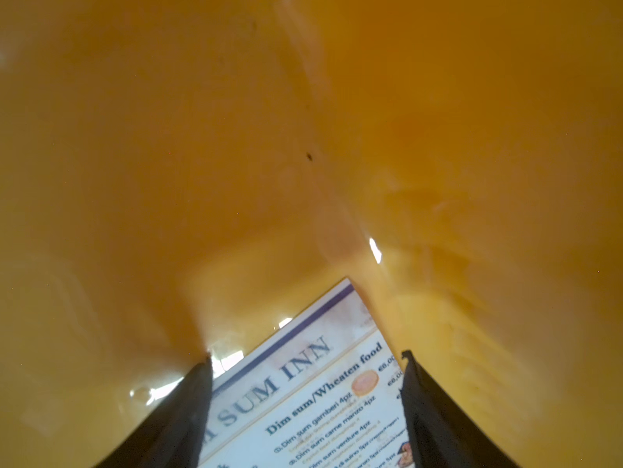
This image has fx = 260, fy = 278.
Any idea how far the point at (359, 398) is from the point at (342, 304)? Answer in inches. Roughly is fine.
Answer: 2
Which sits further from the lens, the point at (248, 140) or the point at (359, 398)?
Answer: point at (359, 398)
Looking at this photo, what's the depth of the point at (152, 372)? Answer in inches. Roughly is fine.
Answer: 4
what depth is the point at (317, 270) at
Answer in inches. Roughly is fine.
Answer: 4
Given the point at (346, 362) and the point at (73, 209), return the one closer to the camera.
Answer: point at (73, 209)
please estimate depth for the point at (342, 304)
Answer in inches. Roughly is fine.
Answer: 4
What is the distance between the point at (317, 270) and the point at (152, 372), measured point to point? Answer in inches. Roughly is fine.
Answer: 3
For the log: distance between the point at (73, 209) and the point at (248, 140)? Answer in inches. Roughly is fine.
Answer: 2
